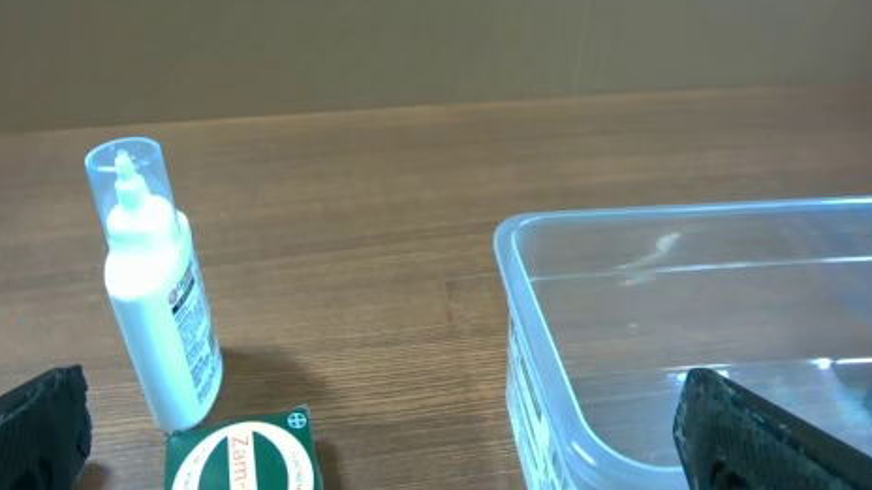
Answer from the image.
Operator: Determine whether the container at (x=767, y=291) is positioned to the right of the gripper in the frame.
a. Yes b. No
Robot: a
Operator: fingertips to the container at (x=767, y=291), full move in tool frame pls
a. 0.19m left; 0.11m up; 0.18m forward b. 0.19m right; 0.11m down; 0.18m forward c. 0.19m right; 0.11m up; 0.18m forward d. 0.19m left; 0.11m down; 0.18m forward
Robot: b
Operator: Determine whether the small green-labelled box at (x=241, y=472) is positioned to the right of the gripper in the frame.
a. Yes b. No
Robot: b
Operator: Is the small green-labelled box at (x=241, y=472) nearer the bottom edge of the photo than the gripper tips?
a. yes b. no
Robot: a
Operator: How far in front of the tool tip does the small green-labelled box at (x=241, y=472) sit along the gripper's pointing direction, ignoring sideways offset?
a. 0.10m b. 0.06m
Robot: a
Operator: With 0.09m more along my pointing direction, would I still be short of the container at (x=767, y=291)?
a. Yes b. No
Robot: a
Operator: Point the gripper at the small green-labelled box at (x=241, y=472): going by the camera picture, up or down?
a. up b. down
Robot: b
